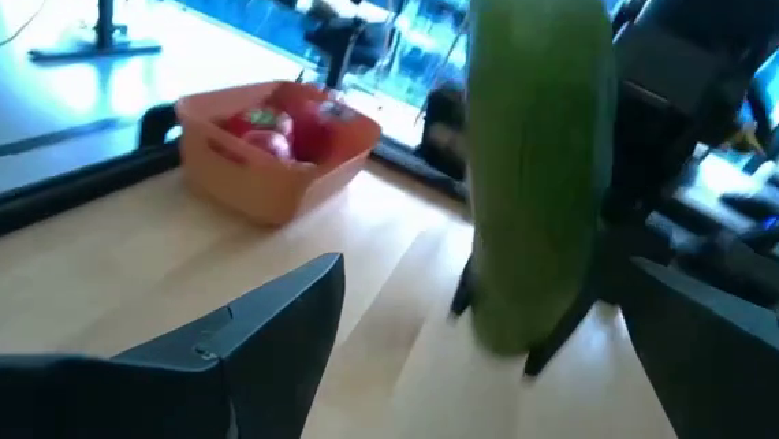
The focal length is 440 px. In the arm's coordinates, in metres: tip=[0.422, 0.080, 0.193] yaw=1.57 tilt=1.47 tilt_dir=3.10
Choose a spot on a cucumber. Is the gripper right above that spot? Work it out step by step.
Cucumber: pixel (536, 152)
Where the gripper would land: below the picture
Offset right in the picture ≈ 0.005 m
Offset up in the picture ≈ 0.014 m
Picture right, in the arm's axes = (cos(yaw), sin(yaw)) = (cos(1.57), sin(1.57)) = (0.001, 1.000)
Picture up, in the arm's axes = (-sin(yaw), cos(yaw)) = (-1.000, 0.001)
Move = offset right × picture right + offset up × picture up = 0.005 × (0.001, 1.000) + 0.014 × (-1.000, 0.001) = (-0.014, 0.005) m
Target = tip + move = (0.422, 0.080) + (-0.014, 0.005) = (0.408, 0.085) m
Distance to move = √((-0.014)² + 0.005²) = 0.015 m
Lined up (within 0.02 m)? 0.015 < 0.02, so yes
